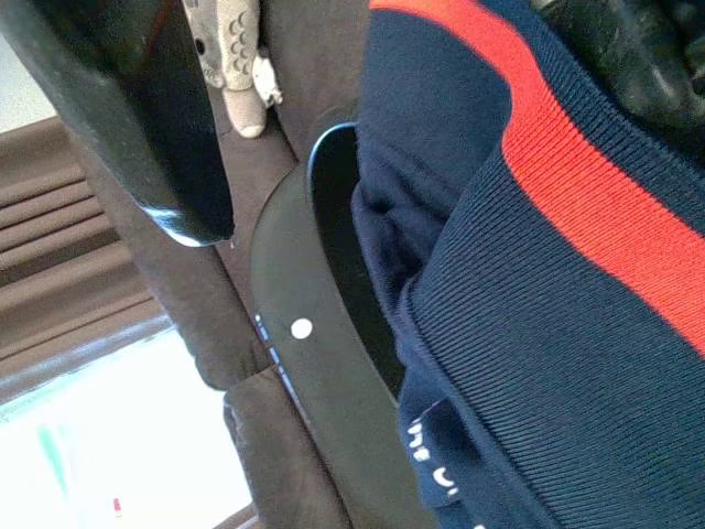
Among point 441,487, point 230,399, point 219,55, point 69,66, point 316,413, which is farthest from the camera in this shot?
point 230,399

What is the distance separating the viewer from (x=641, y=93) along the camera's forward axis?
64 millimetres

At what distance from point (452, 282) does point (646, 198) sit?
0.119 ft

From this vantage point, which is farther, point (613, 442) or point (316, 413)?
point (316, 413)

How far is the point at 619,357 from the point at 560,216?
0.028 metres

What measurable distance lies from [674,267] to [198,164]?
77mm

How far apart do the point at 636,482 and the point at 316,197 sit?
0.217 meters

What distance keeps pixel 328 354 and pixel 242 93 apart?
0.641 meters

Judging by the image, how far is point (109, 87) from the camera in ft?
0.182

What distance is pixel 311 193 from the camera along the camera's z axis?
262mm

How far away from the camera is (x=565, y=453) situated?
3.33 inches

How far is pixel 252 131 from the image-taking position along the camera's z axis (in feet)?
2.936

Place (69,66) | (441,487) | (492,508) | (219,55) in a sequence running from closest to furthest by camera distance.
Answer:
1. (69,66)
2. (492,508)
3. (441,487)
4. (219,55)

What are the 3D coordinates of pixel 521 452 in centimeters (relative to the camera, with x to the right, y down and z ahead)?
(3.4, 3.7, 8.8)

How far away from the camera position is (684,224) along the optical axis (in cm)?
6.2

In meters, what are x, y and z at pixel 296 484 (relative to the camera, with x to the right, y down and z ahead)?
(-0.113, 0.432, 0.886)

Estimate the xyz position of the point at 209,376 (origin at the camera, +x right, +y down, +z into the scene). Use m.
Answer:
(-0.302, 0.225, 0.931)

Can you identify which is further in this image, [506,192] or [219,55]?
[219,55]

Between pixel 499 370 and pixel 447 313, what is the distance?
15 mm

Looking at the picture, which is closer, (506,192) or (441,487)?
(506,192)

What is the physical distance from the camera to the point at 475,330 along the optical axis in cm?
8.9

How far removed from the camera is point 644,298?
2.80 inches

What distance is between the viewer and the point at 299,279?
0.387 metres
